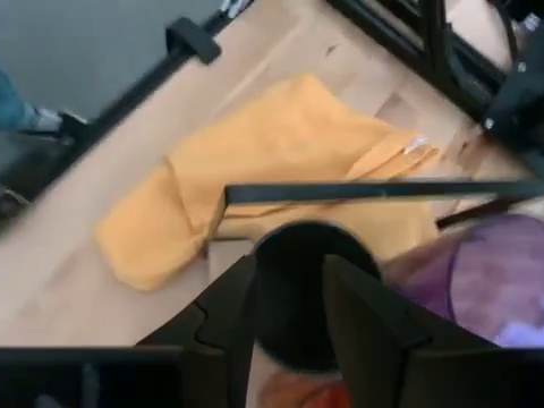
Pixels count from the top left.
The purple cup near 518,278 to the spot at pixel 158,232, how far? 10 inches
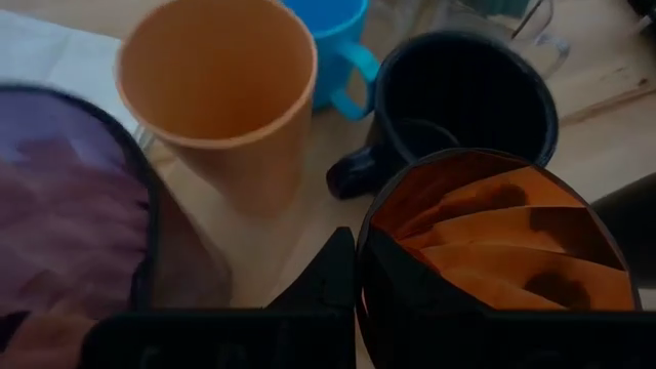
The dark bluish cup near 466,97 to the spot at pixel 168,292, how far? 8 inches
